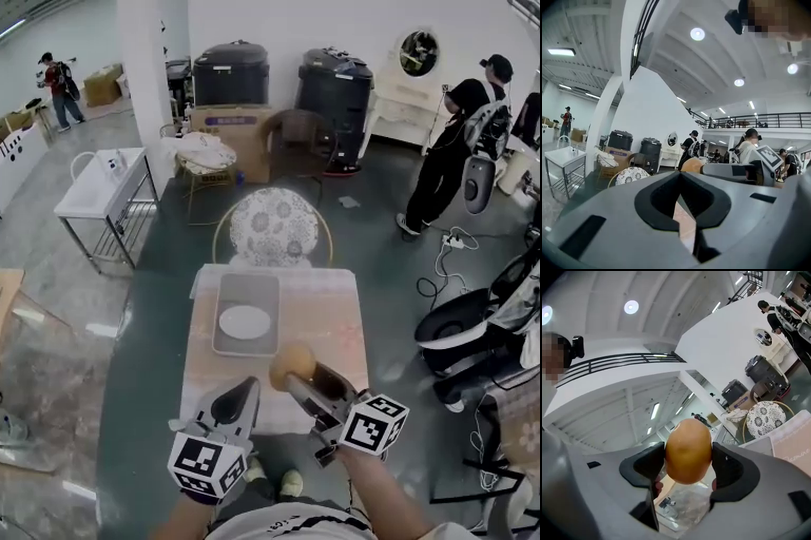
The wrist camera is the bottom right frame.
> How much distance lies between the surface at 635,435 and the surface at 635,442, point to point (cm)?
Best guess: 167cm.
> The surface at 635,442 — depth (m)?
Approximately 4.81m.
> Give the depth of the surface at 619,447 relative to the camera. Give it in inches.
144in or so.
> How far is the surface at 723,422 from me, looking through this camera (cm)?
183cm, roughly.
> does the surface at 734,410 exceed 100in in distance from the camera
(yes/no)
no
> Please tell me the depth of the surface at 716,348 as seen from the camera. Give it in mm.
Estimated at 1930mm.
